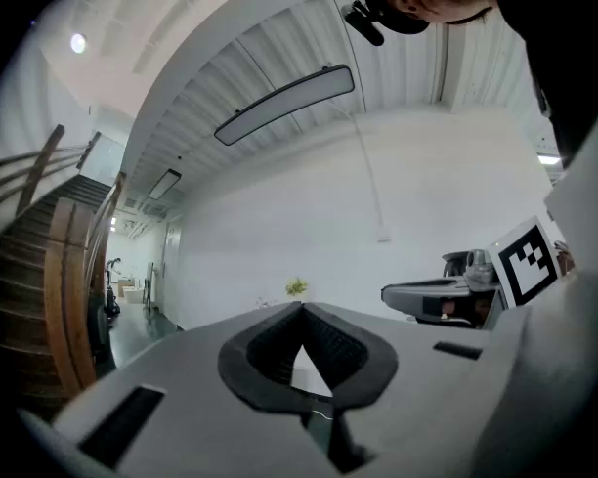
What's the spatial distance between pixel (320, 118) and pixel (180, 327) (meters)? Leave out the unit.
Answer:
3.67
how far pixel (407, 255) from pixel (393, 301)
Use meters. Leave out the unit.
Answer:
0.90
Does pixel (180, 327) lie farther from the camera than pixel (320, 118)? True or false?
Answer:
true
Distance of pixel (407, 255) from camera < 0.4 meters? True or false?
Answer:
false
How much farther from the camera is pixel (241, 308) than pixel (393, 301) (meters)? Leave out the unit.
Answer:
1.21
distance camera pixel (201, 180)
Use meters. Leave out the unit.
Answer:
2.27
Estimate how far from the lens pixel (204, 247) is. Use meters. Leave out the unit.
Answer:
1.86
